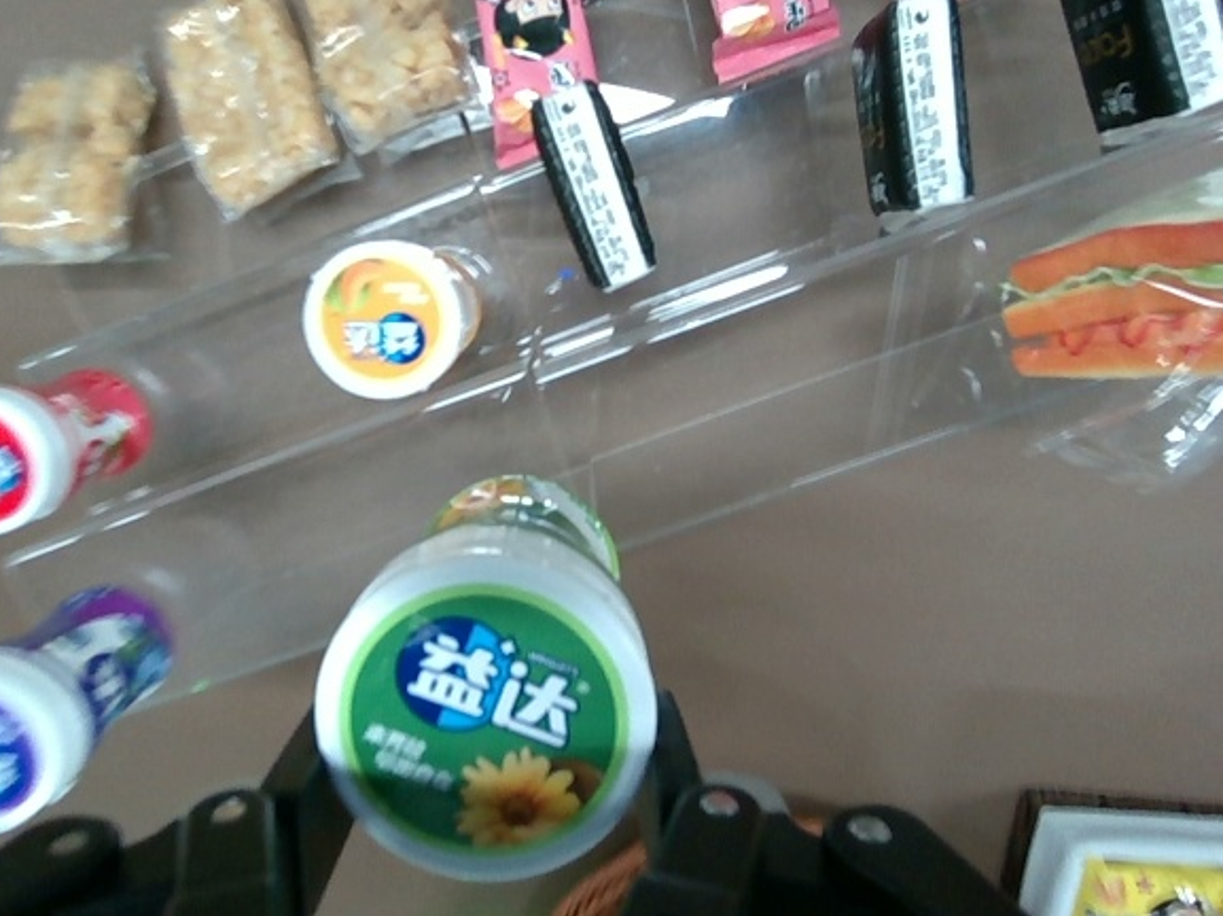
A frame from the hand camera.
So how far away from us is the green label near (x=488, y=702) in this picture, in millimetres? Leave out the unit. 126
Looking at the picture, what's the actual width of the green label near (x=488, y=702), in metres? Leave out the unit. 0.044
